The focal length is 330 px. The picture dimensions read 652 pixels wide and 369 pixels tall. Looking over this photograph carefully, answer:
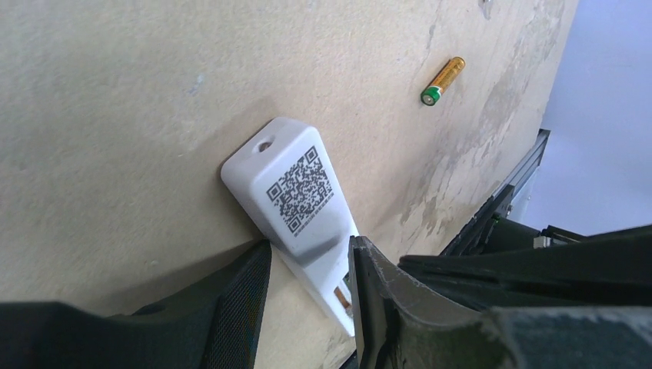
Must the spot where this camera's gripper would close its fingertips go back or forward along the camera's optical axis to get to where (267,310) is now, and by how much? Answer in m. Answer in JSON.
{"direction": "forward", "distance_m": 0.021}

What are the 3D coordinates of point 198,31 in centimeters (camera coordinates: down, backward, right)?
(-4.7, -9.8, -4.0)

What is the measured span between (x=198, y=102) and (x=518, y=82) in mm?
385

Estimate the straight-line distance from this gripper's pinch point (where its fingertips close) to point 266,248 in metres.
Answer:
0.026

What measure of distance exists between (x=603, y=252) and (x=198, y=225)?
0.169 meters

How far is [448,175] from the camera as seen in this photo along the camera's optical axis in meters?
0.303

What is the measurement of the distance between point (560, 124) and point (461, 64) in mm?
499

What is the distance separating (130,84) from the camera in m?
0.090

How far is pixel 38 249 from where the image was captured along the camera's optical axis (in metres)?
0.086

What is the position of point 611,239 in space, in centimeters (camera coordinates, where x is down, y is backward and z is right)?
(2.3, -14.3, 12.3)

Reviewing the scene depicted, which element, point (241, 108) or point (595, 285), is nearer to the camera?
point (241, 108)

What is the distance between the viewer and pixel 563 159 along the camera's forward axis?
24.31 inches

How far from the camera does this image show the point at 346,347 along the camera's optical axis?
260 mm

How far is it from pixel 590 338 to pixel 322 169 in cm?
10.6

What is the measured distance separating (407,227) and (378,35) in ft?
0.524

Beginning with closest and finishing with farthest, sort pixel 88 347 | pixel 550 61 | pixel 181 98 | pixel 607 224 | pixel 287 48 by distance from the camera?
pixel 88 347 < pixel 181 98 < pixel 287 48 < pixel 550 61 < pixel 607 224

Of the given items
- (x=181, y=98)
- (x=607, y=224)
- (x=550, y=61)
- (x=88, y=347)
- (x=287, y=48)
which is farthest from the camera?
(x=607, y=224)

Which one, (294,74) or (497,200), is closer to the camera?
(294,74)

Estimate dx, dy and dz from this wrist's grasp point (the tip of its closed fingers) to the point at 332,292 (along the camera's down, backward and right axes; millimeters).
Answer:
(30, -23, 9)

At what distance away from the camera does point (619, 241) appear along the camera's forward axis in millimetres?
140

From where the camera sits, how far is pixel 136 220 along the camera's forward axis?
0.103 metres

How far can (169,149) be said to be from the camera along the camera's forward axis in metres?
0.103

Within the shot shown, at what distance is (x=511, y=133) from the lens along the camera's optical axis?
432 mm

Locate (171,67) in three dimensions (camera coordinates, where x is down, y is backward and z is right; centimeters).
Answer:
(-3.5, -9.6, -4.7)

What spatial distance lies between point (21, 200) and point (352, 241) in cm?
10.8

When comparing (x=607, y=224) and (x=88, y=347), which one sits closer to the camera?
(x=88, y=347)

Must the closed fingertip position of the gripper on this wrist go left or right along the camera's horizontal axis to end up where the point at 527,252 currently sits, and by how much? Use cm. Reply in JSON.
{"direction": "right", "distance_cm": 10.6}
